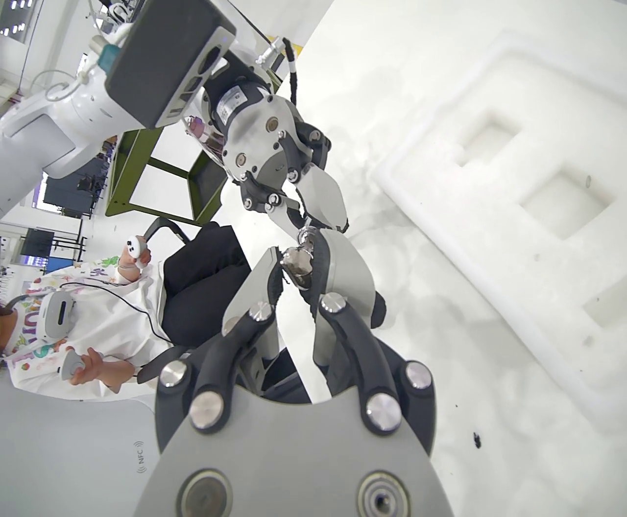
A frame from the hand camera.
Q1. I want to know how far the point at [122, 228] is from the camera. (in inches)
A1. The depth is 139.0 inches.

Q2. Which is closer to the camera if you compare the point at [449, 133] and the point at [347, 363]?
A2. Closer: the point at [347, 363]

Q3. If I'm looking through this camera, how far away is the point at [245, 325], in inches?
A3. Around 3.2 inches.

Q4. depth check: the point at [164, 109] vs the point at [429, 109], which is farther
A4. My answer is the point at [429, 109].

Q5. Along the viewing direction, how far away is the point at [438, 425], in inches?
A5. Depth: 9.6 inches.

